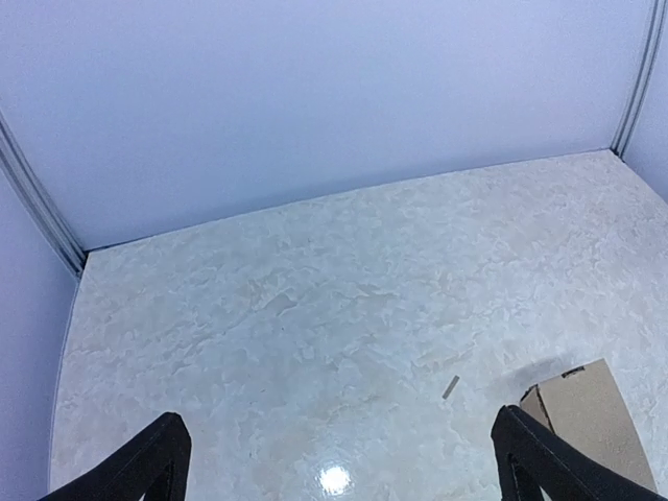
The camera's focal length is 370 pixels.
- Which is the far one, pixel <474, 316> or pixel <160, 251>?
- pixel <160, 251>
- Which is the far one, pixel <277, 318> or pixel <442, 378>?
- pixel <277, 318>
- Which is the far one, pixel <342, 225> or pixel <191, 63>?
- pixel <342, 225>
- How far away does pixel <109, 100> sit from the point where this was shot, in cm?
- 41.7 centimeters
